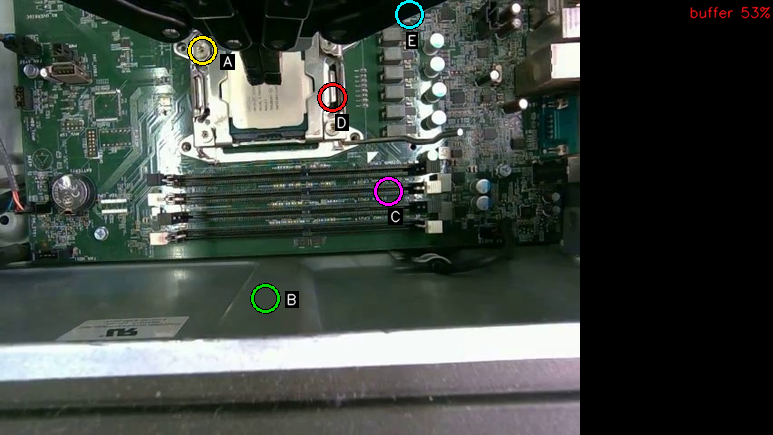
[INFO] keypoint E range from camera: 90 millimeters
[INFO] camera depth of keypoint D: 193 millimeters
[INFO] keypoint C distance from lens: 198 millimeters
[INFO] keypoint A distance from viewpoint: 196 millimeters
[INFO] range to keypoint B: 125 millimeters
